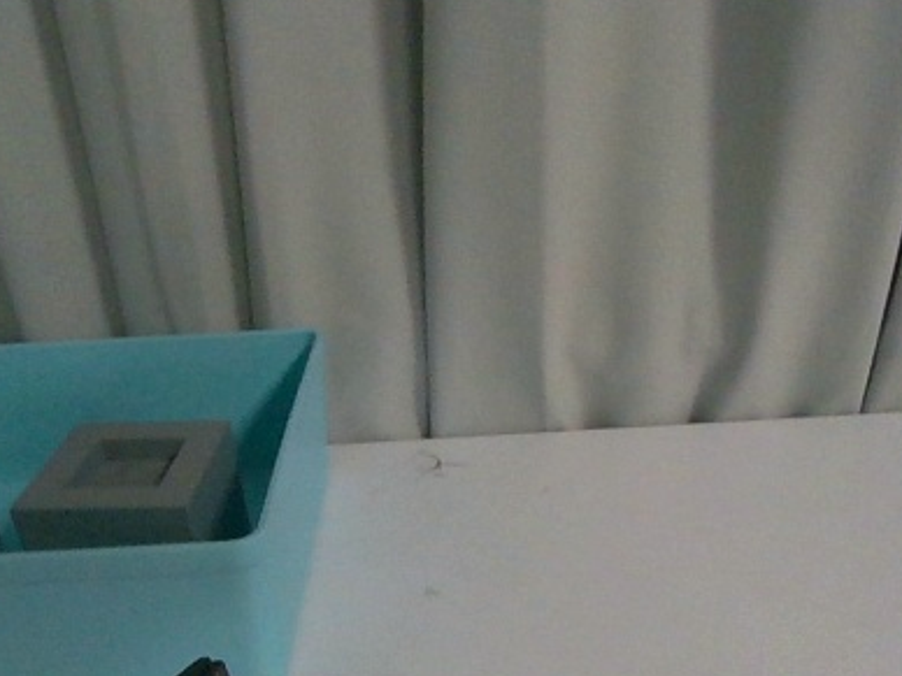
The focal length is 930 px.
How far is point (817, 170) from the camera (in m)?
0.580
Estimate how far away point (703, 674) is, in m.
0.472
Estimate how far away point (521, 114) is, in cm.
54.6
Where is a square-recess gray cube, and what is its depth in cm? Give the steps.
Location: (126, 482)
Edge pixels: (27, 488), (236, 479)
Apparent span = √((236 − 27)² + (488 − 479)²) = 209 px
Actual span ≈ 10.9 cm
Distance from the camera = focal length × actual span ÷ apparent span = 930 × 10.9 ÷ 209 = 48.5 cm
